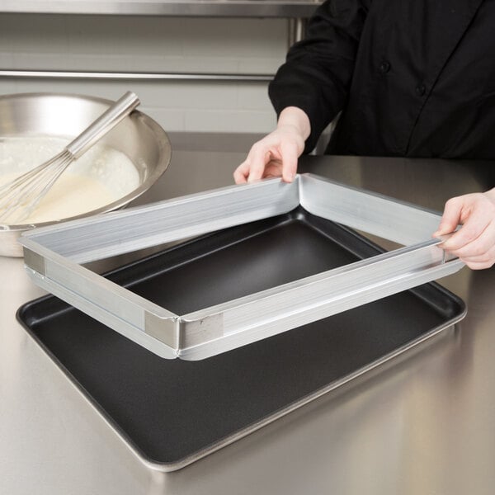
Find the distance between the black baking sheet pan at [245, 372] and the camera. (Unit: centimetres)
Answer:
132.2 centimetres
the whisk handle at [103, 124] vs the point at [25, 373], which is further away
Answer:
the whisk handle at [103, 124]
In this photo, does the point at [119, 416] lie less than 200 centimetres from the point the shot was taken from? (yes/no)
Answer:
yes
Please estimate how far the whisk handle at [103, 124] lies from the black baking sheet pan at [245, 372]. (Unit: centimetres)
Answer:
58.6 centimetres
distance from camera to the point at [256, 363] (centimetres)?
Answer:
133.8 centimetres
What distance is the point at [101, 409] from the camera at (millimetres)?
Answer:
1252 millimetres
